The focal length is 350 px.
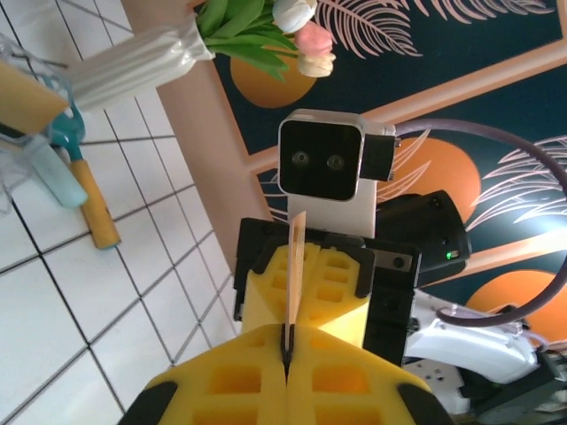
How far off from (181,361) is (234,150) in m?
0.424

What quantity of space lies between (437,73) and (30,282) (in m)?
0.697

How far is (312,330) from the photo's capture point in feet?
0.280

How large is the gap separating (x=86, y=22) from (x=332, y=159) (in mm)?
519

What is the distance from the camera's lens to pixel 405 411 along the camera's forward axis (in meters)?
0.054

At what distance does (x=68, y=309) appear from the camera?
33.2 cm

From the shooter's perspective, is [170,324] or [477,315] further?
[170,324]

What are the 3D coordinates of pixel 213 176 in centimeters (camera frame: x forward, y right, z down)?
(74.6, -14.4, -8.1)

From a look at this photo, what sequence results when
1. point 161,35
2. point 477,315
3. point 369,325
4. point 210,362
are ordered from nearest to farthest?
point 210,362 → point 369,325 → point 477,315 → point 161,35

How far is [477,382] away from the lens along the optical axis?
0.413 meters

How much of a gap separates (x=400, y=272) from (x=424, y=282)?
0.341 ft

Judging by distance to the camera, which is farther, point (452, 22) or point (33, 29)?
point (452, 22)

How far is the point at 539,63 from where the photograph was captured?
62.5cm

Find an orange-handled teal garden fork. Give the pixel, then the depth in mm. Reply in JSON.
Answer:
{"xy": [99, 218], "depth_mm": 381}

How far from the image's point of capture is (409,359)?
448 millimetres

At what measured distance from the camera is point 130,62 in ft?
1.311

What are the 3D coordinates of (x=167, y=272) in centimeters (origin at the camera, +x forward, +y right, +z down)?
(51.1, -16.6, 8.4)

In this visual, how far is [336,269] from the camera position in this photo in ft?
0.490

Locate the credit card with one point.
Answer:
(295, 270)
